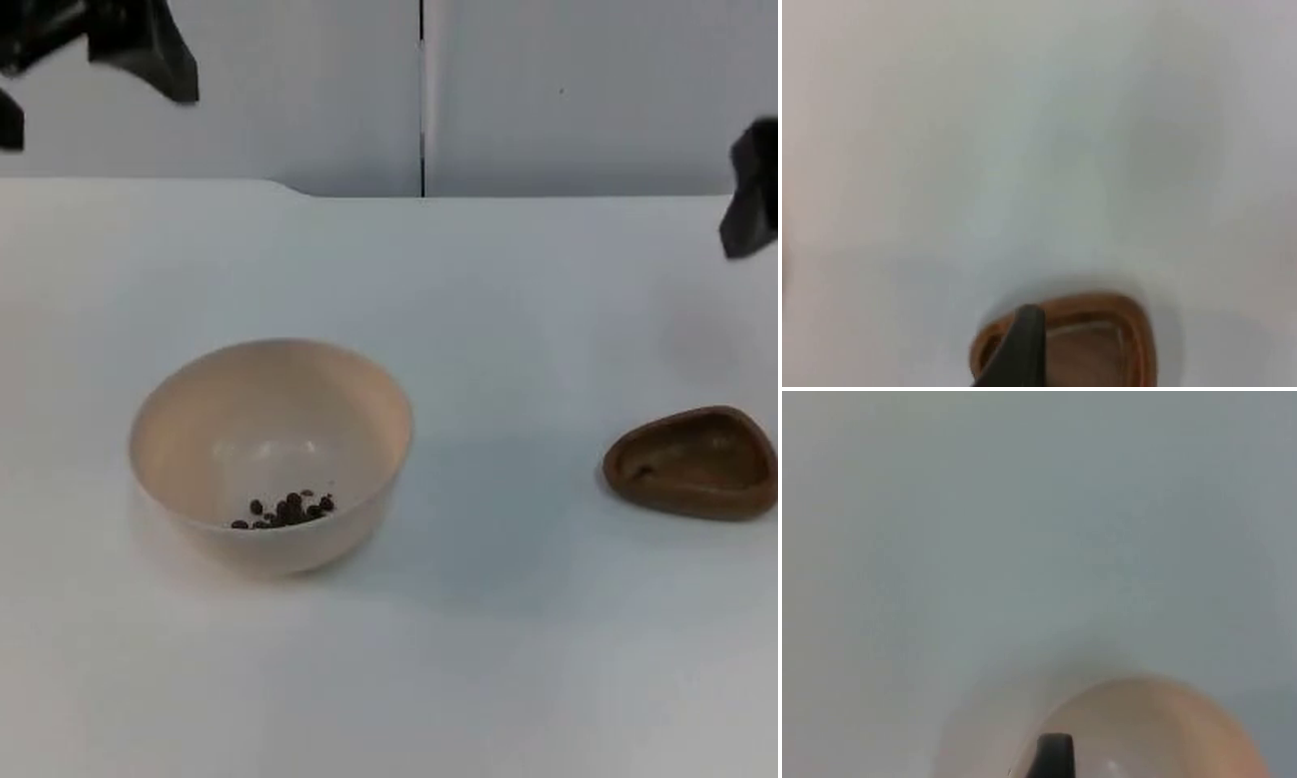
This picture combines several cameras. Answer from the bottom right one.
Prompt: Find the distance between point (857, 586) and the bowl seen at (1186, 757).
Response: 20.9 cm

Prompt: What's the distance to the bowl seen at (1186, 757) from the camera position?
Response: 34.4 cm

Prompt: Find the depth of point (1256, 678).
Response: 40.1 cm

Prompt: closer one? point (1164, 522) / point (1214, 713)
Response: Point (1214, 713)

